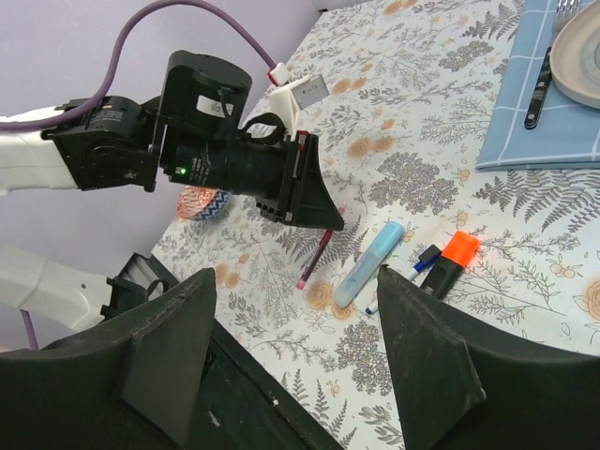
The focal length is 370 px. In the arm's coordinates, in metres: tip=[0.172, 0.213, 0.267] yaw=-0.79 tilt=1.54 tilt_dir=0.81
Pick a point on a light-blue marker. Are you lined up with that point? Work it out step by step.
Light-blue marker: at (392, 232)
Going straight down, the gripper lands at: (470, 401)
Error right in the picture ≈ -0.035 m
Error up in the picture ≈ 0.184 m
Picture right, in the arm's axes = (cos(yaw), sin(yaw)) = (cos(-0.79), sin(-0.79)) = (0.704, -0.710)
Picture up, in the arm's axes = (-sin(yaw), cos(yaw)) = (0.710, 0.704)
Move = error right × picture right + error up × picture up = -0.035 × (0.704, -0.710) + 0.184 × (0.710, 0.704) = (0.106, 0.154) m
Goal = tip + move = (0.172, 0.213) + (0.106, 0.154) = (0.278, 0.367) m
Distance to move = √(0.106² + 0.154²) = 0.187 m
Lined up (within 0.02 m)? 0.187 ≥ 0.02, so no
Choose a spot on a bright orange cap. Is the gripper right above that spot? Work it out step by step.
Bright orange cap: at (461, 248)
Going straight down, the gripper lands at: (470, 401)
Error right in the picture ≈ 0.032 m (measured in the arm's xy plane; from this camera angle, the point appears left of the landing spot)
Error up in the picture ≈ 0.136 m
Picture right, in the arm's axes = (cos(yaw), sin(yaw)) = (cos(-0.79), sin(-0.79)) = (0.704, -0.710)
Picture up, in the arm's axes = (-sin(yaw), cos(yaw)) = (0.710, 0.704)
Move = error right × picture right + error up × picture up = 0.032 × (0.704, -0.710) + 0.136 × (0.710, 0.704) = (0.119, 0.073) m
Goal = tip + move = (0.172, 0.213) + (0.119, 0.073) = (0.291, 0.286) m
Distance to move = √(0.119² + 0.073²) = 0.140 m
Lined up (within 0.02 m)? 0.140 ≥ 0.02, so no
